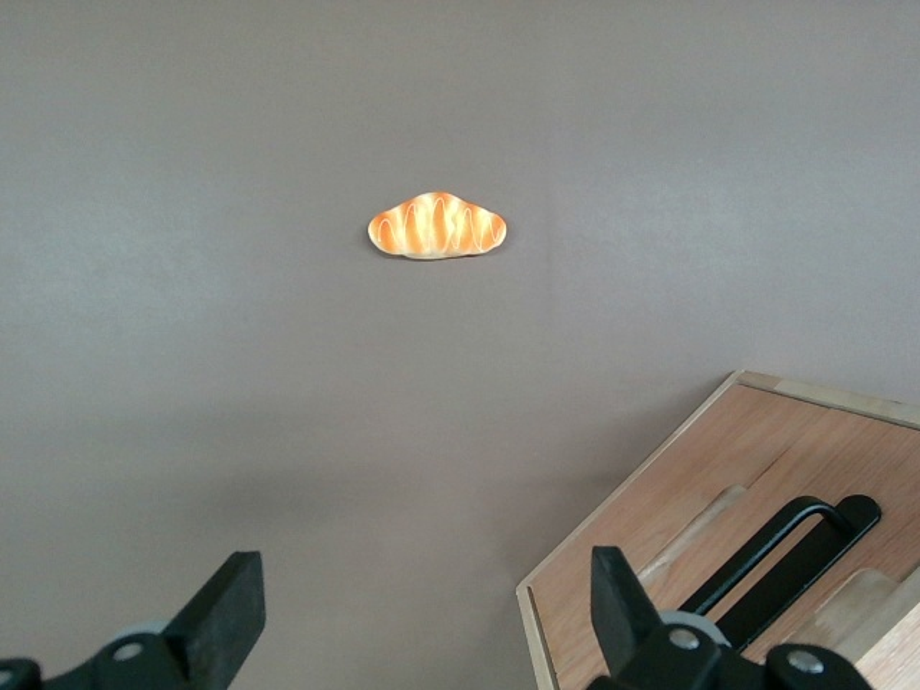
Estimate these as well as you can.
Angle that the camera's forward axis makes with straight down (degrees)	4
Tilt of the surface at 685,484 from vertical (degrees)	1
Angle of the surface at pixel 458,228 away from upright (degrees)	81
